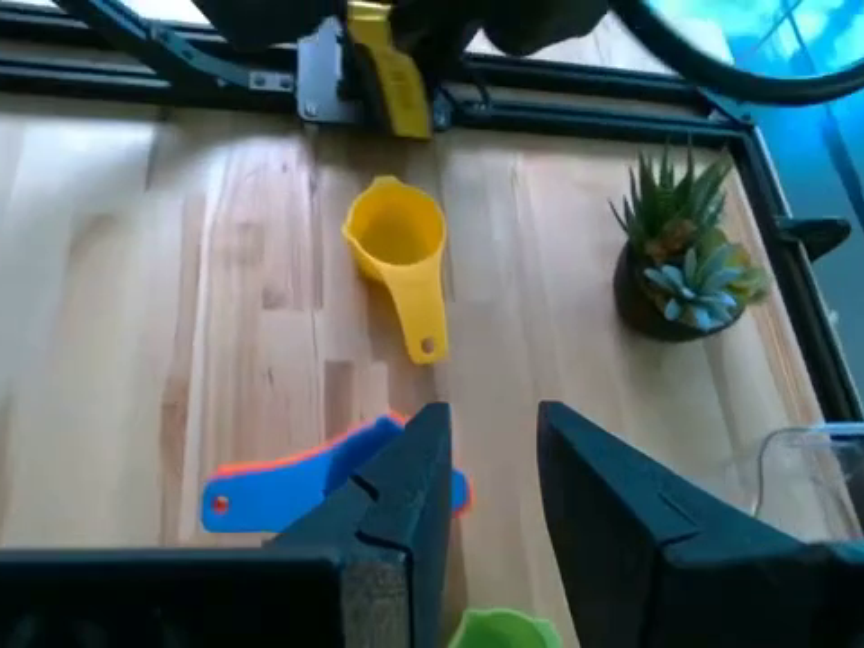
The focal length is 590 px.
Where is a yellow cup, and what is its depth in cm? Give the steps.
Pixel: (395, 222)
Edge pixels: (372, 184), (447, 334)
Size in the image = √((447 − 372)² + (334 − 184)²) = 168 px
True size ≈ 12.6 cm
Distance = focal length × true size ÷ size in the image = 590 × 12.6 ÷ 168 = 44.2 cm
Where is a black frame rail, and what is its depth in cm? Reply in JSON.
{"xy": [128, 87], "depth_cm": 45.3}
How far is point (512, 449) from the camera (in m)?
0.418
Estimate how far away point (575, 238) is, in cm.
50.5
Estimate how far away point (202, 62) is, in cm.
44.4
